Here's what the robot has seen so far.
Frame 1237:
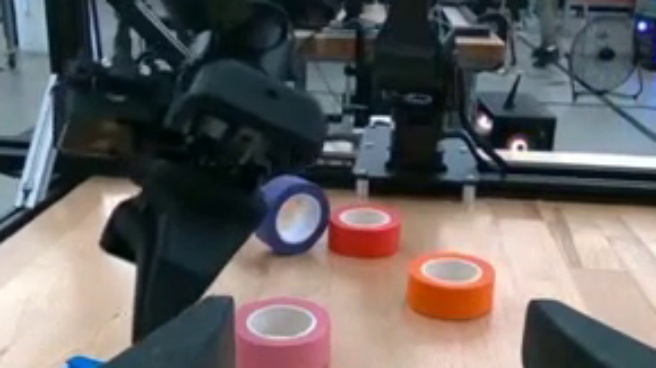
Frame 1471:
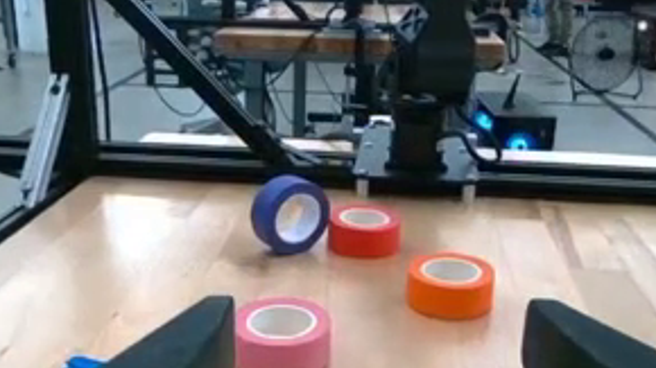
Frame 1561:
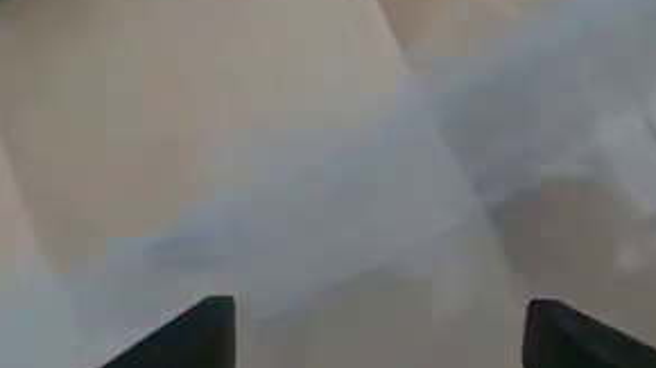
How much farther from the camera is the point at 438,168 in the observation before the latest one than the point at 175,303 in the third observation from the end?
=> 41.6 cm
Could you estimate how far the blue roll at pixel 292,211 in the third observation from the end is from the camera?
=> approximately 61.4 cm
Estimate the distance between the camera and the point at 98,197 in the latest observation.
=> approximately 16.5 cm
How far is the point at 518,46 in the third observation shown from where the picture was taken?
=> approximately 14.7 cm
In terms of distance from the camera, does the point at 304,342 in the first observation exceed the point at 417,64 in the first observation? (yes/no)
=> no
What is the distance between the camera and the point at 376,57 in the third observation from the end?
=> approximately 71.4 cm
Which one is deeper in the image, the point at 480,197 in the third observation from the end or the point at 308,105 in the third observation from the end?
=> the point at 480,197 in the third observation from the end
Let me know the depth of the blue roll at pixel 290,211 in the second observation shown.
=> approximately 64.7 cm
